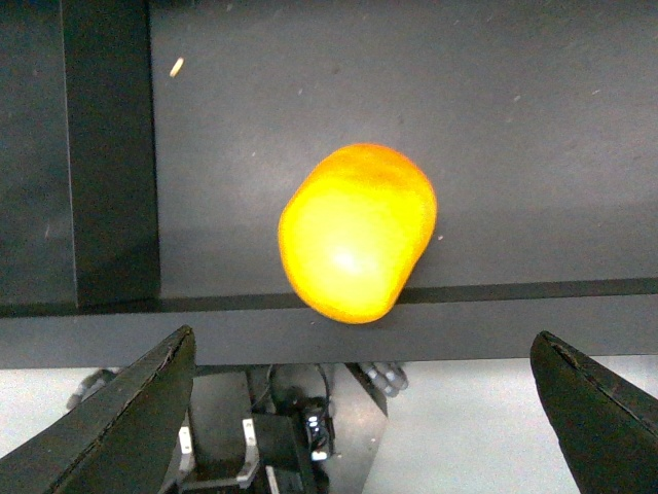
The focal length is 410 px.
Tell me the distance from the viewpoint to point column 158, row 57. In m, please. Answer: Roughly 0.267 metres.
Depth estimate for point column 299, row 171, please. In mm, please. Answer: 257 millimetres or so.
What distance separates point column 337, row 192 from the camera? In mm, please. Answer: Maybe 156 millimetres.
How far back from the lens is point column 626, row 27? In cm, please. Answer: About 23.6 centimetres.
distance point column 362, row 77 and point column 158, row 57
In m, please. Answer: It comes to 0.135 metres.
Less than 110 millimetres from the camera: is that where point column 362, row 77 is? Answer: no
